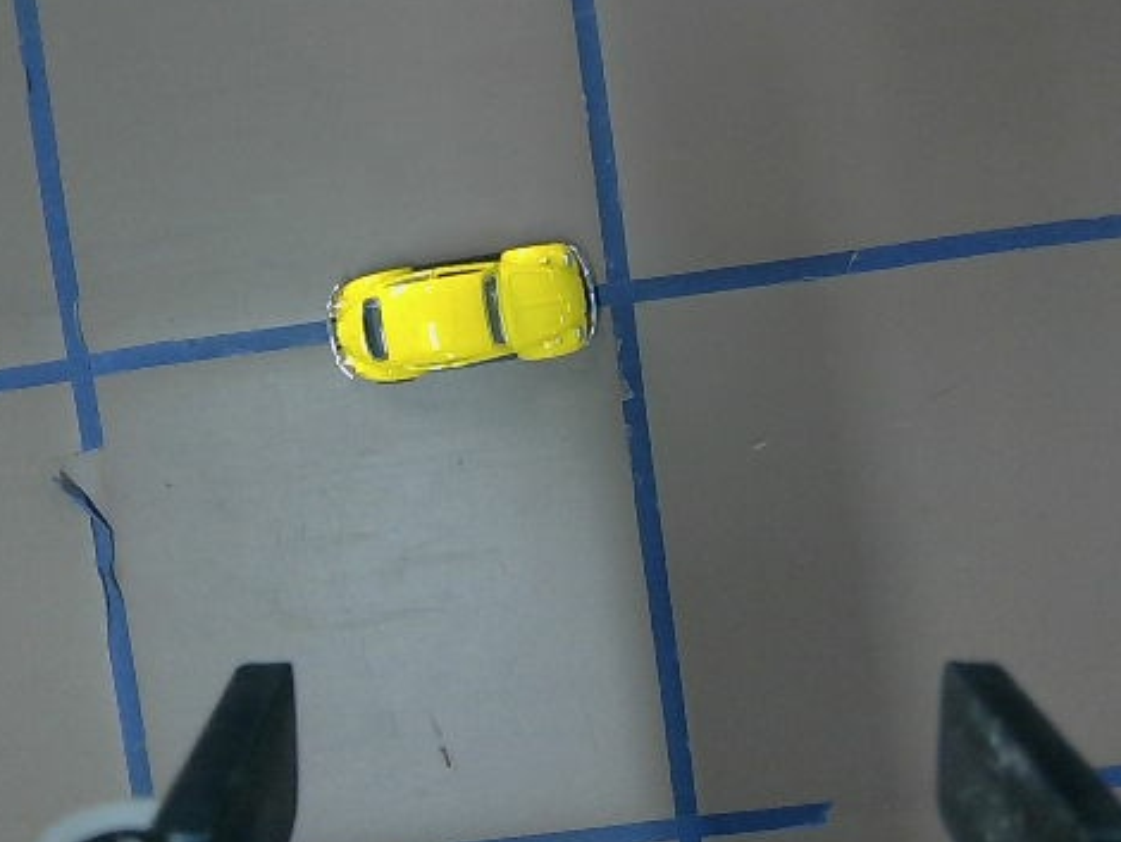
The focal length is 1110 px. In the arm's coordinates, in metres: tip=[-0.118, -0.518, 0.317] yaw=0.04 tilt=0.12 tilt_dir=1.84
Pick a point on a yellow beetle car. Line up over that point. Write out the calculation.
Yellow beetle car: pixel (525, 304)
Going straight down, the gripper lands at: (581, 433)
Error right in the image ≈ -0.022 m
Error up in the image ≈ 0.057 m
Image right, in the arm's axes = (cos(yaw), sin(yaw)) = (cos(0.04), sin(0.04)) = (0.999, 0.040)
Image up, in the arm's axes = (-sin(yaw), cos(yaw)) = (-0.040, 0.999)
Move = error right · image right + error up · image up = -0.022 · (0.999, 0.040) + 0.057 · (-0.040, 0.999) = (-0.024, 0.056) m
Target = tip + move = (-0.118, -0.518) + (-0.024, 0.056) = (-0.142, -0.462) m
Length of the move = √((-0.024)² + 0.056²) = 0.061 m
Lined up already (within 0.02 m)? 0.061 ≥ 0.02, so no
